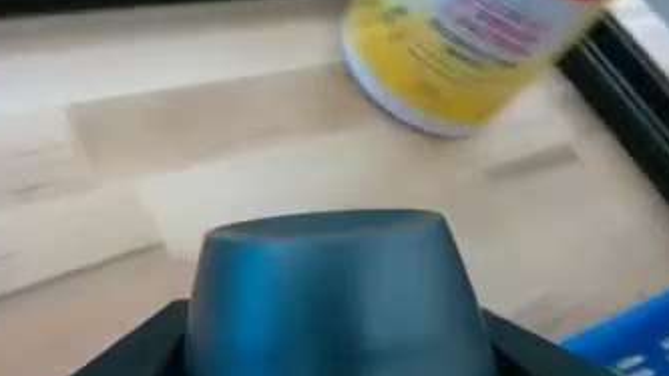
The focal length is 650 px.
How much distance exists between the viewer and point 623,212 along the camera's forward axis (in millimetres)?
458

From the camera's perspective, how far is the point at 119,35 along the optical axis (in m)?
0.348

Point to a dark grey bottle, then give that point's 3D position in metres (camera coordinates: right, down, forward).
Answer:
(322, 334), at (-0.002, 0.017, 0.074)

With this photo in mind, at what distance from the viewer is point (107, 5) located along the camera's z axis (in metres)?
0.347

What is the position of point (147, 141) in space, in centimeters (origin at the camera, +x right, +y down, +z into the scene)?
(-9.5, -2.3, 32.2)

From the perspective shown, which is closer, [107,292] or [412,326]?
[412,326]

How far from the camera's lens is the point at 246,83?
1.219 feet

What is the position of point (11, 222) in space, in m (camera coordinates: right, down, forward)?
(-0.139, 0.015, 0.267)

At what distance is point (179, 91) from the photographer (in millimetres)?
347

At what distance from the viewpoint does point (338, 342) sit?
0.240 ft

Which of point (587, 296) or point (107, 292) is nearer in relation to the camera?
point (107, 292)

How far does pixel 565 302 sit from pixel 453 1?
0.182 m

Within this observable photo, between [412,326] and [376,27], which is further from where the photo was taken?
[376,27]

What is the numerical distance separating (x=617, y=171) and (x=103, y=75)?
1.177 feet

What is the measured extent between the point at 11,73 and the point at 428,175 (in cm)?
23.7

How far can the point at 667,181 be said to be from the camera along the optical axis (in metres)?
0.466

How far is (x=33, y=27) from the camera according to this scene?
1.065 feet

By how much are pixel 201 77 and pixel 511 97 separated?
0.170 m
